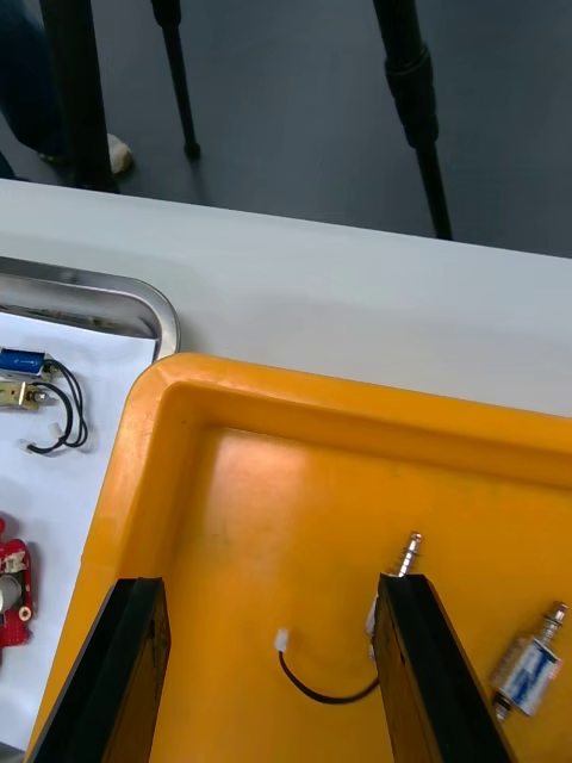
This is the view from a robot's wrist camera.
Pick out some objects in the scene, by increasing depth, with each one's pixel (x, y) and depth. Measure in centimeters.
1. orange plastic tray: [263, 500]; 25.3 cm
2. white paper sheet: [49, 503]; 26.3 cm
3. metal tray: [91, 299]; 28.2 cm
4. blue solenoid: [17, 374]; 28.3 cm
5. black tripod: [408, 63]; 54.3 cm

